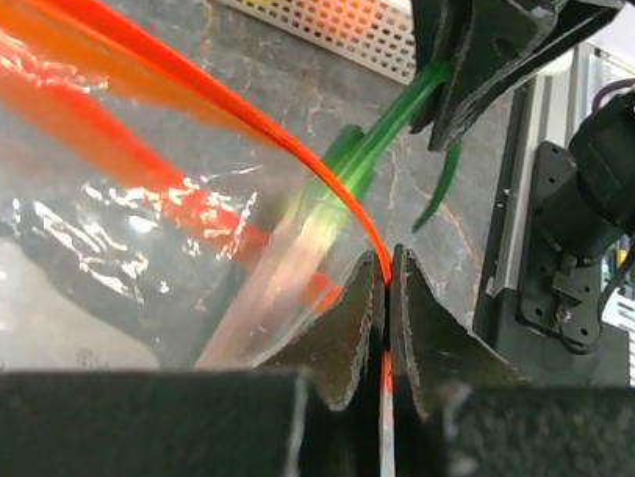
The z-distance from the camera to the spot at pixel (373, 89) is 21 inches.
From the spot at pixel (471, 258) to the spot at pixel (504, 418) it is 18 inches.
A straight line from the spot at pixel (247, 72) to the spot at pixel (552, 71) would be 13 inches long.
